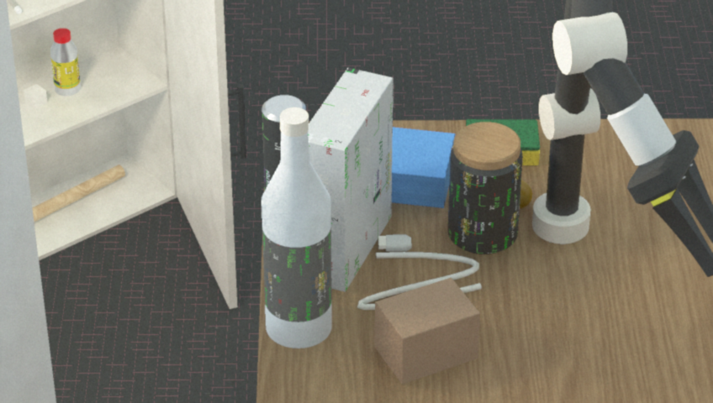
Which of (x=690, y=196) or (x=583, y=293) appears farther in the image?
(x=583, y=293)

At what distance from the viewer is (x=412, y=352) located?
2.31m

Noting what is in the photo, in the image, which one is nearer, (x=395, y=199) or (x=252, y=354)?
(x=395, y=199)

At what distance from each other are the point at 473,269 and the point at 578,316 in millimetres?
141

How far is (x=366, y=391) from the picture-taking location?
233.0 centimetres

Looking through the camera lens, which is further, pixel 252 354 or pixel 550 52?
pixel 550 52

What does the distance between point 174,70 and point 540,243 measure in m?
1.26

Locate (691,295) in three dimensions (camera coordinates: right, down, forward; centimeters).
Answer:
(39.3, 11.1, 245.7)

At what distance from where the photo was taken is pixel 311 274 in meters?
2.32

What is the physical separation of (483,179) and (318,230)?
0.25 m

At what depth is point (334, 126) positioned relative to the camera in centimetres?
236.5

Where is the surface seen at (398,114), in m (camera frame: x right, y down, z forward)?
(0.083, -0.169, 4.066)

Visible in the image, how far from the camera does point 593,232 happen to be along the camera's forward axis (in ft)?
8.36

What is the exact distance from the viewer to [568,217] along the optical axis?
2516 millimetres

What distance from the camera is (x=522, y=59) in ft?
13.83

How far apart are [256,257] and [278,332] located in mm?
1355

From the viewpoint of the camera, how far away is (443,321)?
2317 millimetres
